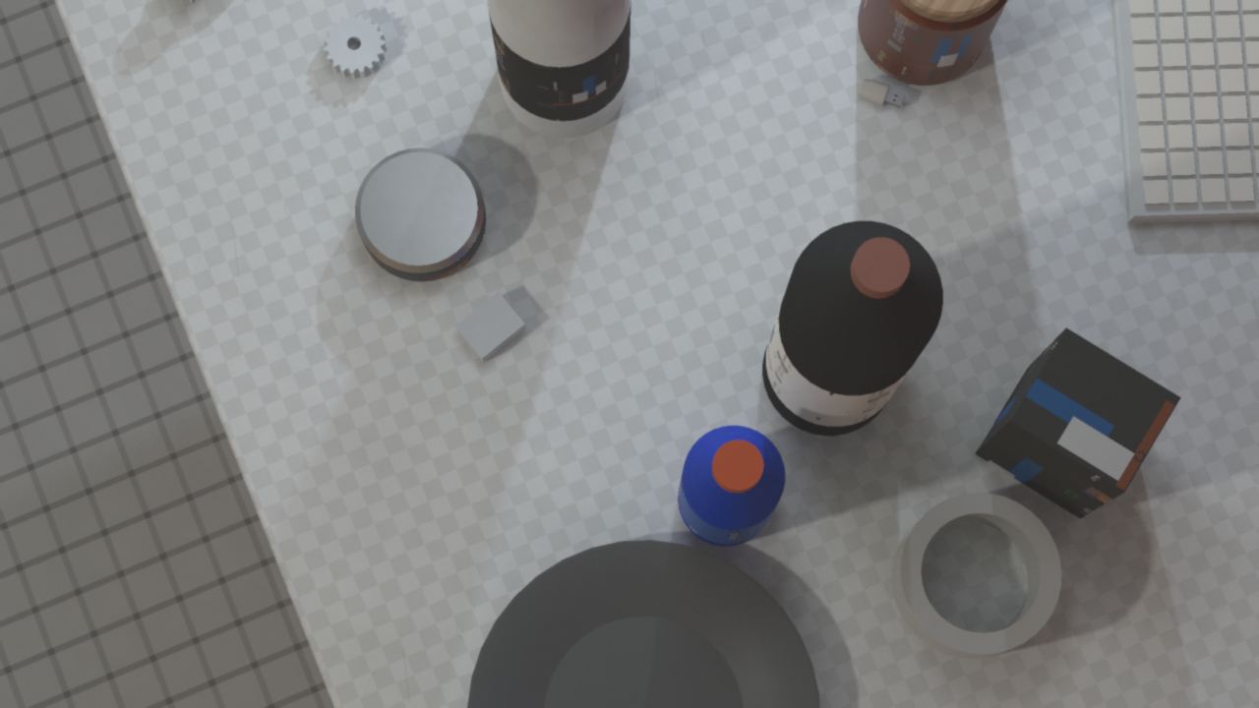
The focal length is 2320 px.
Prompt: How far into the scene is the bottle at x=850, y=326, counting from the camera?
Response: About 1.28 m from the camera.

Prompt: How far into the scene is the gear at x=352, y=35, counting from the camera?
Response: About 1.57 m from the camera.

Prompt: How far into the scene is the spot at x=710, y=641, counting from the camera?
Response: About 1.50 m from the camera.

